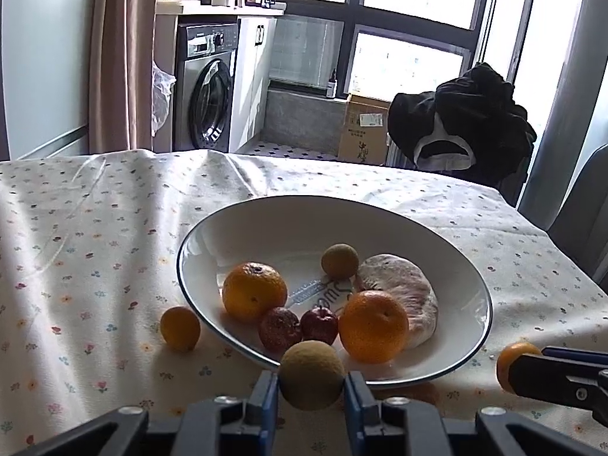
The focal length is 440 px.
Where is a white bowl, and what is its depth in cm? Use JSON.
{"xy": [287, 234], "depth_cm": 34.7}
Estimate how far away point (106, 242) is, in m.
0.333
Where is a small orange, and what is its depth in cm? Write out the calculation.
Location: (371, 324)
Opposite edges: (373, 290), (373, 363)
Span in pixels = 363 − 290 = 73 px
Physical span ≈ 4.2 cm
Distance = focal length × physical span ÷ span in pixels = 440 × 4.2 ÷ 73 = 25.3 cm
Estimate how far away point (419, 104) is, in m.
1.225
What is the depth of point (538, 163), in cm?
124.1
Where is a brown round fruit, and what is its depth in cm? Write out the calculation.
Location: (319, 324)
Opposite edges: (300, 320), (337, 328)
Span in pixels = √((337 − 300)² + (328 − 320)²) = 38 px
Physical span ≈ 2.3 cm
Distance = focal length × physical span ÷ span in pixels = 440 × 2.3 ÷ 38 = 26.6 cm
